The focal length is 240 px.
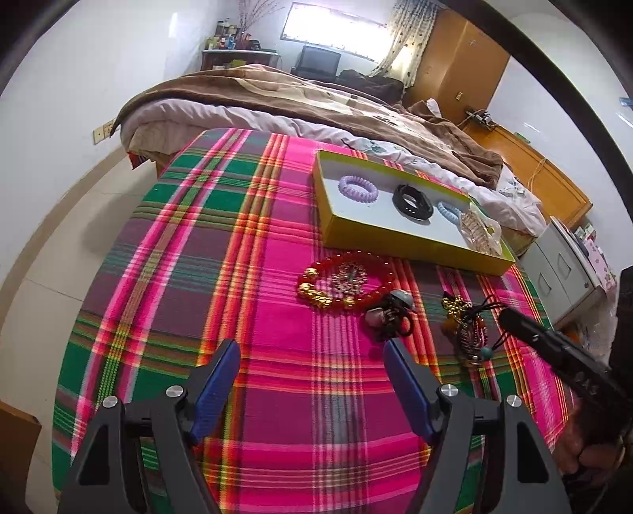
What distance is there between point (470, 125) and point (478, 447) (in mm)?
2527

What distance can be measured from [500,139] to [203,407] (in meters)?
2.29

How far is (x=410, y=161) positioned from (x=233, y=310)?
2.345ft

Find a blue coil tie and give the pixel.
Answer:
(449, 212)

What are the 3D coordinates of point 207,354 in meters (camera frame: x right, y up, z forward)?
(-0.064, -0.046, 0.130)

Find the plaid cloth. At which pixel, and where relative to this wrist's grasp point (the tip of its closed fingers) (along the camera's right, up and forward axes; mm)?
(277, 395), offset (-20, -34, -4)

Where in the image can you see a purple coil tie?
(358,188)

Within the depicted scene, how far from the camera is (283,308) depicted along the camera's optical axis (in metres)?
0.17

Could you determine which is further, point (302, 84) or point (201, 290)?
point (302, 84)

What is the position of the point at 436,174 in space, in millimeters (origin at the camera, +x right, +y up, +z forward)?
(401, 332, 671)

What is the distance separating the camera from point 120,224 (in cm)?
77.5

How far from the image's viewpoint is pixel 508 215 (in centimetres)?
77.8

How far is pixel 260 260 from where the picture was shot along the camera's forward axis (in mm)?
187

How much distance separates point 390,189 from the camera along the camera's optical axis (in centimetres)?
32.0

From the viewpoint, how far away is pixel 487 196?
2.459 ft

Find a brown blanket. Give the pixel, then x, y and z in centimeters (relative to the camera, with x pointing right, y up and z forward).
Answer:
(297, 99), at (-6.6, 71.8, 79.3)

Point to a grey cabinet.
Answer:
[562, 273]

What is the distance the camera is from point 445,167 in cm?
77.7

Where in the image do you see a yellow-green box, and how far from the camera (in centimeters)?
(396,233), 20.3 centimeters

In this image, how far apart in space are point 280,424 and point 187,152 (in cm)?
33.3

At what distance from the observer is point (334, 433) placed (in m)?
0.12

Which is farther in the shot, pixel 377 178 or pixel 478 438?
pixel 377 178

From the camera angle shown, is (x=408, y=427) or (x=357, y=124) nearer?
(x=408, y=427)
